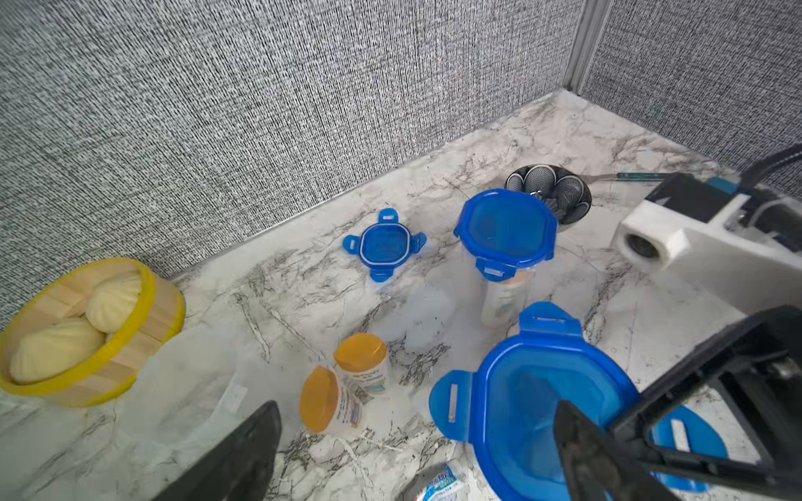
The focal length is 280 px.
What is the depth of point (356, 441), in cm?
28.8
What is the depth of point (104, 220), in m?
0.382
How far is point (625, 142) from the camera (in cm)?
51.7
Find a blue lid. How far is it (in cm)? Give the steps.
Location: (385, 246)
Edge pixels: (362, 261), (403, 225)
Size in the image = sqrt((403 - 362)^2 + (261 - 225)^2) = 55 px
True size: about 8.2 cm
Distance from the camera = focal length * true size / size in the image = 280 * 8.2 / 55 = 41.7 cm
